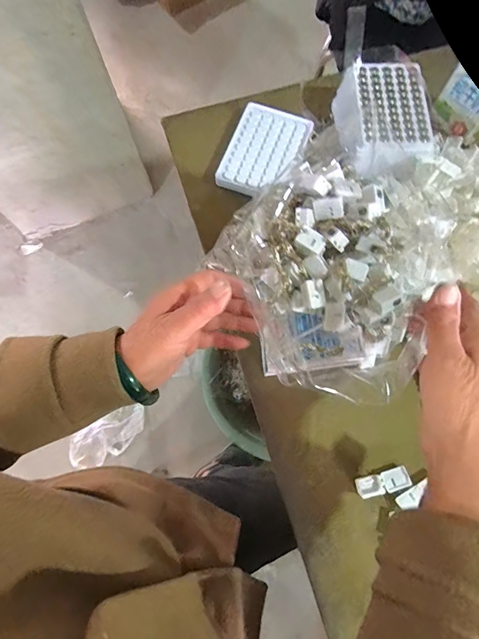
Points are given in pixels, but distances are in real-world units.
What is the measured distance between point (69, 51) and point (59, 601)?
2.989 ft

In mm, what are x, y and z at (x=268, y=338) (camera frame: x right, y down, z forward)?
(31, 20, 384)

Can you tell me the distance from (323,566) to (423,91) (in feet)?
1.822

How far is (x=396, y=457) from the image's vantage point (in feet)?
1.284

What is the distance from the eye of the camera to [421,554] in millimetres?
228

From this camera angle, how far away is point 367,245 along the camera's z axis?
1.140 feet

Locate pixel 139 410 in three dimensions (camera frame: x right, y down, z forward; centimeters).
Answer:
(-29.7, 26.9, 109.1)

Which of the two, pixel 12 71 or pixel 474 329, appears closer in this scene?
pixel 474 329

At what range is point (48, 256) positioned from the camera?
121.8 centimetres

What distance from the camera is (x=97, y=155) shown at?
1.035 m

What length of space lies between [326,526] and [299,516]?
30mm

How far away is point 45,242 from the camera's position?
4.013 ft

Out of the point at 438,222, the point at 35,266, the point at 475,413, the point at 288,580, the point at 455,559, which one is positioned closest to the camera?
the point at 455,559

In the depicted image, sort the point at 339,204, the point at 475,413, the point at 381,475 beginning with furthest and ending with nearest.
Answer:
the point at 381,475
the point at 339,204
the point at 475,413

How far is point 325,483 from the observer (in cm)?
39.3

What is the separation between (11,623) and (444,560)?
0.756 feet

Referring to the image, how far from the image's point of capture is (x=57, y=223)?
3.938 feet

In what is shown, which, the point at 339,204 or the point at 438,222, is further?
the point at 438,222

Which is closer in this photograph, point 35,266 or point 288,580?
point 288,580

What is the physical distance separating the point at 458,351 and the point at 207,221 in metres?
0.346

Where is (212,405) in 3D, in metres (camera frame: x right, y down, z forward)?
(-0.069, 0.220, 0.947)

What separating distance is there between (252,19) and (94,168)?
923mm

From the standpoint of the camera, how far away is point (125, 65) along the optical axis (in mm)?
1363
